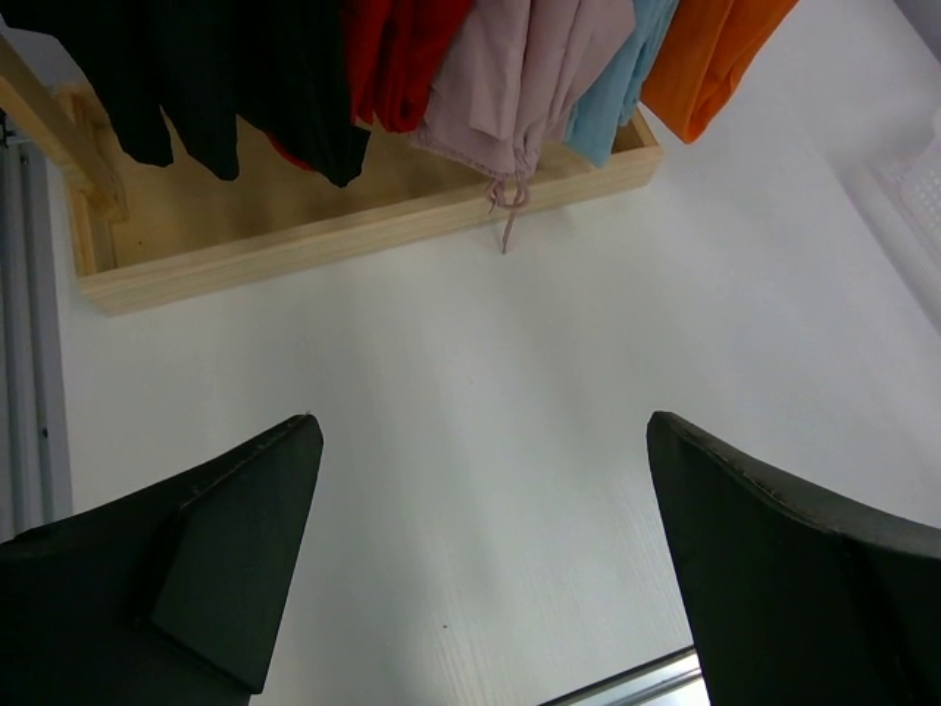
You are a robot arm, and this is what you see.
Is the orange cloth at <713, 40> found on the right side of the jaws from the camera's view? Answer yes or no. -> yes
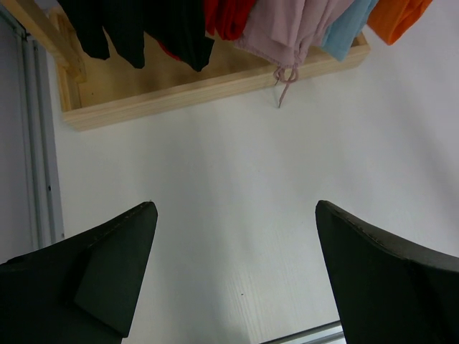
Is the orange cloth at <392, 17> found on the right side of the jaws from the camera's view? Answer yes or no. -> yes
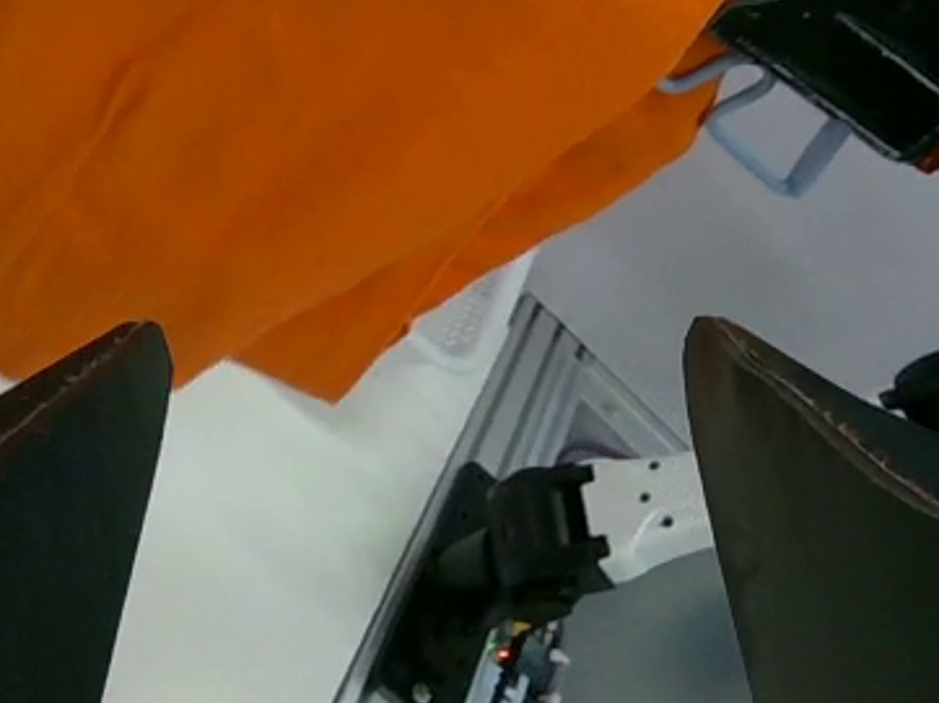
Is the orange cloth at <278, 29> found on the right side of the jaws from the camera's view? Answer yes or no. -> no
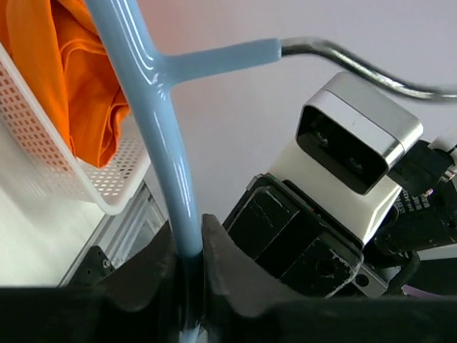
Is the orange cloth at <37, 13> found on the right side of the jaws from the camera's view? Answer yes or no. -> no
